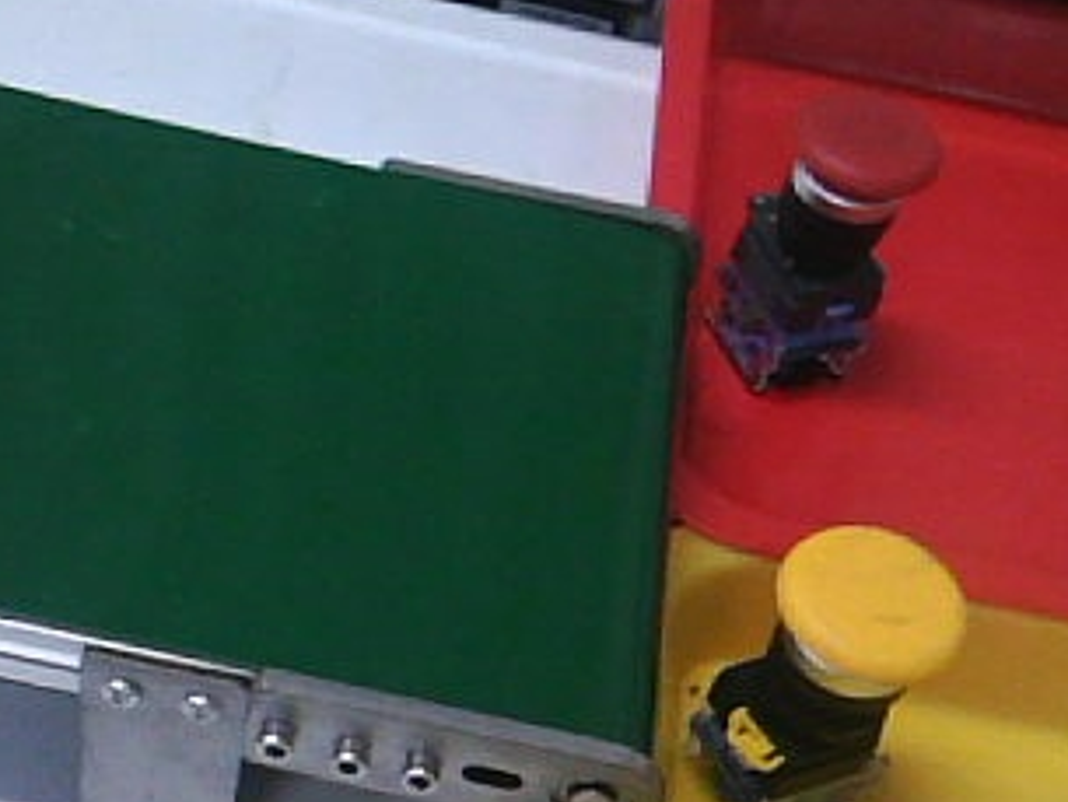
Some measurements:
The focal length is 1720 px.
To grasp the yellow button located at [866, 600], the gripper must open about 3.7 cm.
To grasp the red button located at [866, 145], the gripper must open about 3.5 cm.
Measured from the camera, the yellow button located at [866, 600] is 34.4 cm away.
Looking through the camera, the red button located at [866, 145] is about 42.9 cm away.
